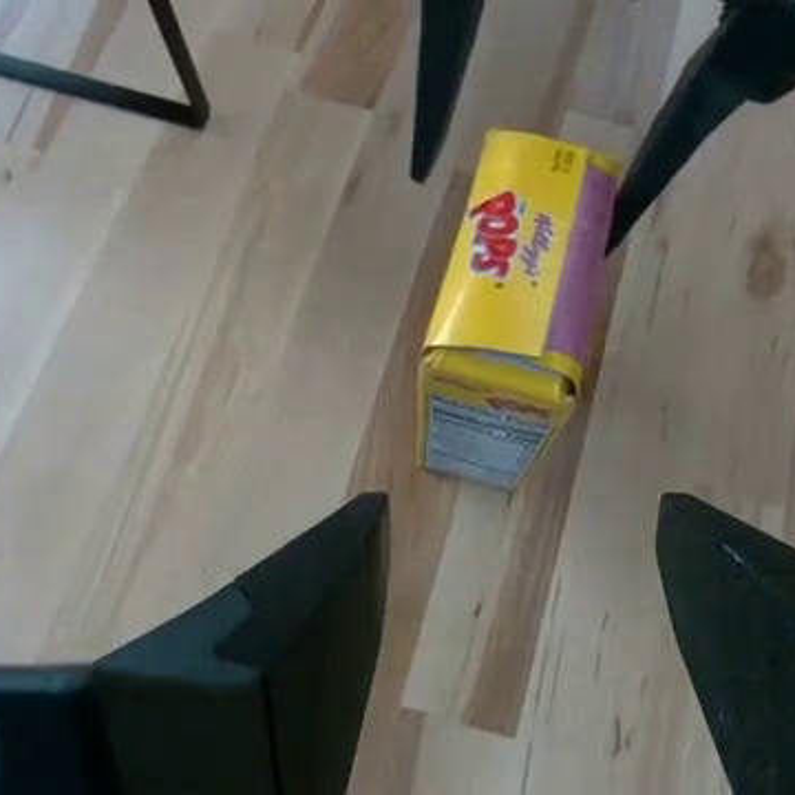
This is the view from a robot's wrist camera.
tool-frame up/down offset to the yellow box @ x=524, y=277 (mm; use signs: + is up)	24
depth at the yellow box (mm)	176
